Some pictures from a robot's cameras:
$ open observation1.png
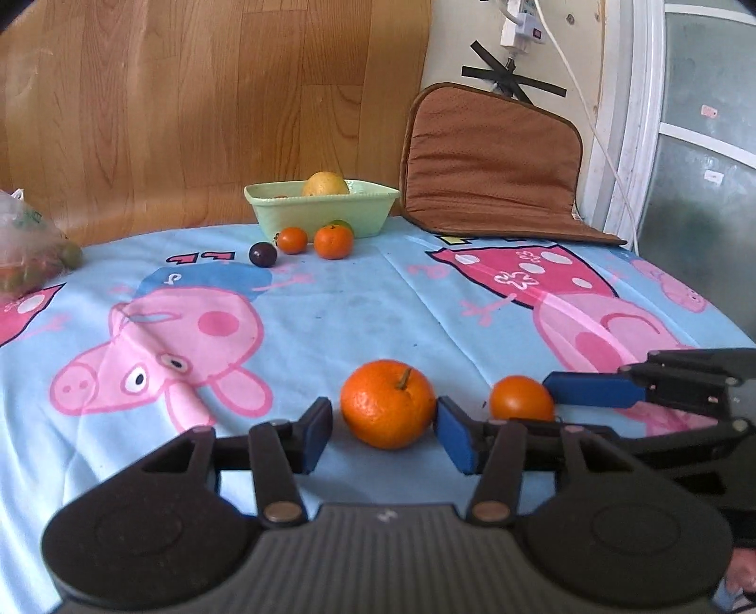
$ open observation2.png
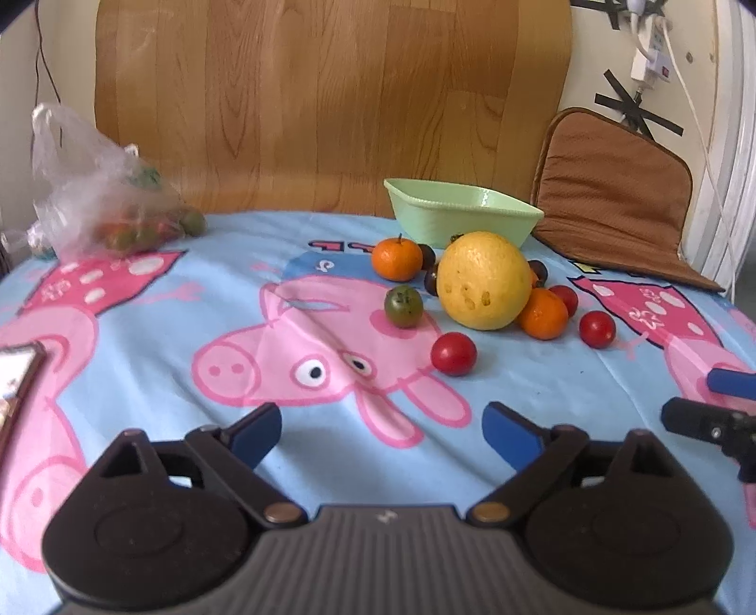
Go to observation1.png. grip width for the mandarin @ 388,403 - 3.9 centimetres.
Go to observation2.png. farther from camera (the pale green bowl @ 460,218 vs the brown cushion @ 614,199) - The brown cushion.
